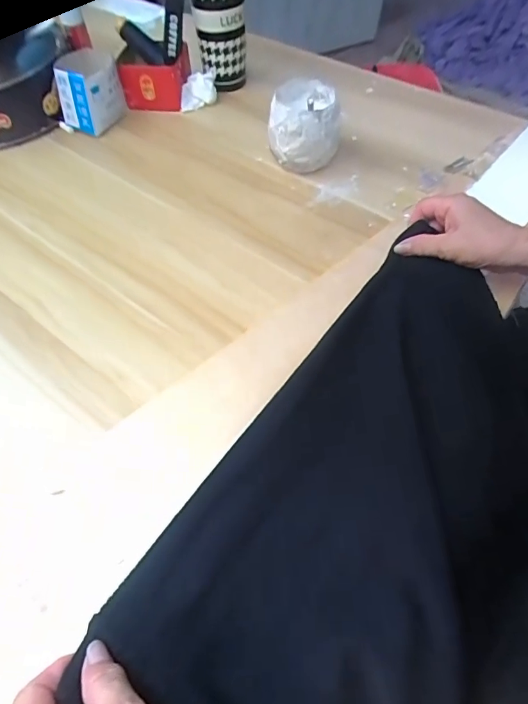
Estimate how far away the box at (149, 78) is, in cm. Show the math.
Edges: (118, 73), (190, 73)
Actual size ≈ 11.3 cm
Size in pixels = 190 − 118 = 72 px
Focal length ≈ 430 px
Distance from the camera = focal length × actual size ÷ size in pixels = 430 × 11.3 ÷ 72 = 67.5 cm
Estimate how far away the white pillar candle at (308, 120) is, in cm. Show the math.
Edges: (302, 78), (302, 174)
Actual size ≈ 12.2 cm
Size in pixels = 174 − 78 = 96 px
Distance from the camera = focal length × actual size ÷ size in pixels = 430 × 12.2 ÷ 96 = 54.6 cm
